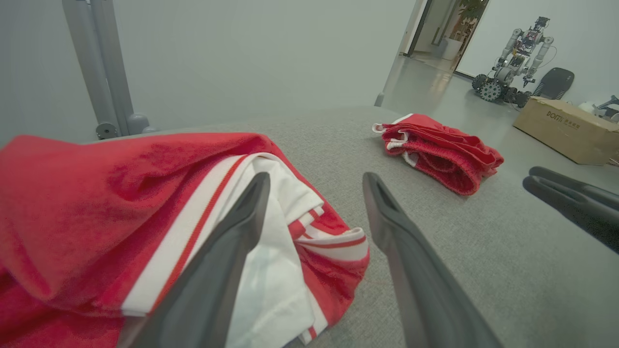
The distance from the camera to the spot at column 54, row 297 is 7.5 centimeters.
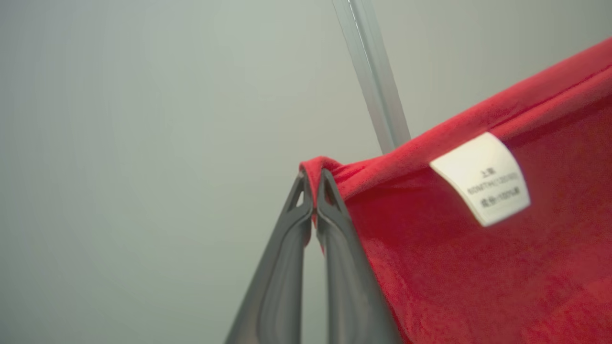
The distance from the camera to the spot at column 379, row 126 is 50.9 centimeters.
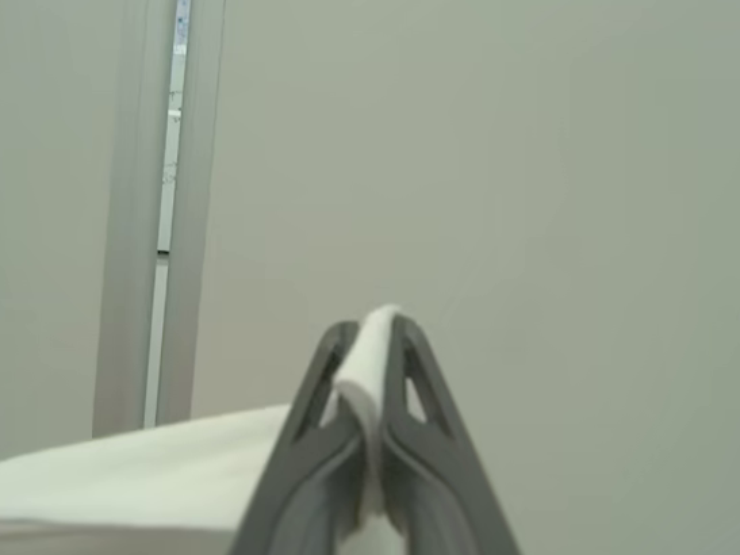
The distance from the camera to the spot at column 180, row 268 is 56.0 centimeters.
